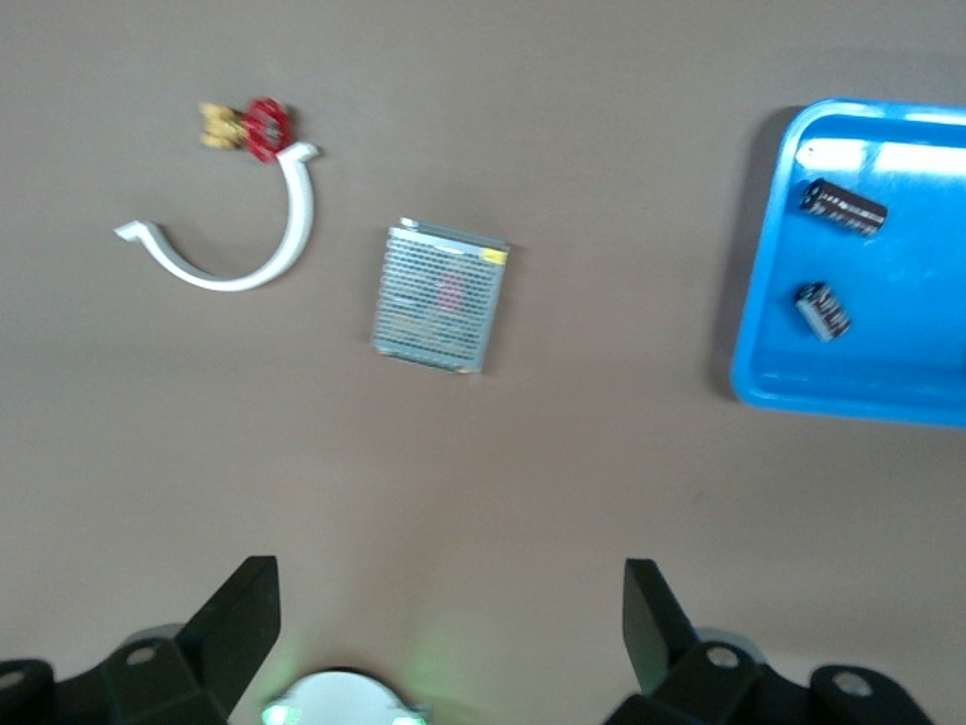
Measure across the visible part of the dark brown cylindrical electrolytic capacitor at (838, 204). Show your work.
True size ~ 6.6 cm
Edge pixels: (807, 191), (881, 224)
Apparent size = sqrt((881 - 807)**2 + (224 - 191)**2) = 81 px
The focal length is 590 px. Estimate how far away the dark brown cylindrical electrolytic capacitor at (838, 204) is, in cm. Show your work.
Distance from the camera = focal length * true size / apparent size = 590 * 6.6 / 81 = 48.1 cm
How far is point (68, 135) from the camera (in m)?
0.529
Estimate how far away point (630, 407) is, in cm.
57.5
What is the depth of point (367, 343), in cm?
57.1
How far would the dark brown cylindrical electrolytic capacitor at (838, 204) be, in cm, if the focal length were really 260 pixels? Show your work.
Distance from the camera = focal length * true size / apparent size = 260 * 6.6 / 81 = 21.2 cm
